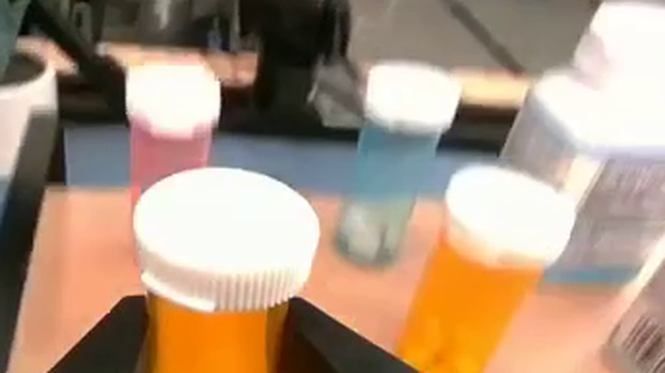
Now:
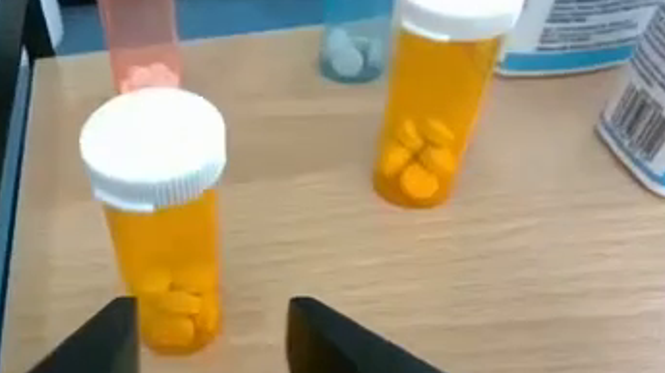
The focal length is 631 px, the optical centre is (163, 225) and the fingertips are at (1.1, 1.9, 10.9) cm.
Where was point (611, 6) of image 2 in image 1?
[624, 232]
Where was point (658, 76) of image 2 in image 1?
out of view
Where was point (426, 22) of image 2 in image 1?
[474, 235]
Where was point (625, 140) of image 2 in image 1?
[637, 370]
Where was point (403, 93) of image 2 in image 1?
[432, 293]
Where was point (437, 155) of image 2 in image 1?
[460, 362]
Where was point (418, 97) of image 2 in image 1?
[447, 300]
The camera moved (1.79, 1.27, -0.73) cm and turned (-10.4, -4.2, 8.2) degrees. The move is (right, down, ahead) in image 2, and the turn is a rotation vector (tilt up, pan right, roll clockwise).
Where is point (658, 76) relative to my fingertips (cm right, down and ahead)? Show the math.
Match in image 1: out of view, so can't triangulate
Depth: about 15.4 cm
Right of the camera: about 12.3 cm
Down from the camera: about -3.7 cm
From the fingertips = (right, down, depth) - fingertips = (12.3, -3.7, 15.4) - (1.1, 1.9, 10.9) = (11.2, -5.6, 4.5) cm
Would the fingertips close on that exact spot? no
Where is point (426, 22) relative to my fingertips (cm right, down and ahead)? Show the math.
Match in image 1: (474, 235)
Lens distortion: small
Corrected for the turn = (474, 235) rotated by (10.4, 4.2, -8.2) degrees = (531, 67)
Shift in x = 531 - 426 = 105 px
Pixels from centre = 531 - 163 = 368 px
Depth = (focal length * move right - pixels from centre * move ahead) / shift = (631 * 1.79 - 368 * (-0.73)) / 105 = (1129.49 - (-268.64)) / 105 = 1398.13 / 105 = 13.3 cm
Right of the camera = (x - centre x) * depth / focal length = (426 - 163) * 13.3 / 631 = 5.5 cm
Down from the camera = (y - centre y) * depth / focal length = (22 - 225) * 13.3 / 631 = -4.3 cm
From the fingertips = (right, down, depth) - fingertips = (5.5, -4.3, 13.3) - (1.1, 1.9, 10.9) = (4.4, -6.2, 2.4) cm
Would the fingertips close on that exact spot? no
